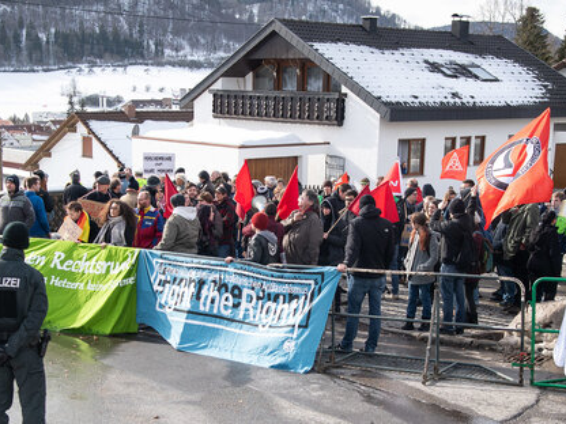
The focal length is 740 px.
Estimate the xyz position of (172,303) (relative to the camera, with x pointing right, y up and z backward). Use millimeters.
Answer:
(-1346, -1116, -9055)

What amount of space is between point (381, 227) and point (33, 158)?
40.0 meters

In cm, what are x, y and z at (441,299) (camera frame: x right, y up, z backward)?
(213, -118, -995)

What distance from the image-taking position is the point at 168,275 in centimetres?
910

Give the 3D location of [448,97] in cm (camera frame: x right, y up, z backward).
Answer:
(559, 389, -2499)

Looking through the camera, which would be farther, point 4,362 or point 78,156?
point 78,156

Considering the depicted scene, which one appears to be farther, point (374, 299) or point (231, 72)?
point (231, 72)

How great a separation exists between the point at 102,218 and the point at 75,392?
11.5ft

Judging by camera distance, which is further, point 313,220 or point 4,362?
point 313,220

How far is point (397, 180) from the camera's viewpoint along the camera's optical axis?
13.7m

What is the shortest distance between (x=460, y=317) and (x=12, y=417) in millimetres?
5532

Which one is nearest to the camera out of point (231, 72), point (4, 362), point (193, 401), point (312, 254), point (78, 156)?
point (4, 362)

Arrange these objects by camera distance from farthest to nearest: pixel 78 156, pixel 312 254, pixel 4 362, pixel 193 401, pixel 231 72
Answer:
1. pixel 78 156
2. pixel 231 72
3. pixel 312 254
4. pixel 193 401
5. pixel 4 362

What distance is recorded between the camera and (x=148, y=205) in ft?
34.9

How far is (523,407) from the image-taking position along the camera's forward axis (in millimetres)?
7243

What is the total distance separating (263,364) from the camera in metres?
8.26

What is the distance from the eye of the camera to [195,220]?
9637 mm

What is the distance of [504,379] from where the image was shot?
26.0 feet

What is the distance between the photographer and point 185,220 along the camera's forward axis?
31.1ft

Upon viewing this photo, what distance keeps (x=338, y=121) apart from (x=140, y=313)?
1605 centimetres

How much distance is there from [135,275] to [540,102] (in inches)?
867

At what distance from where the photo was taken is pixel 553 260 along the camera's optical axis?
10.3m

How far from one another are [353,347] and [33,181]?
244 inches
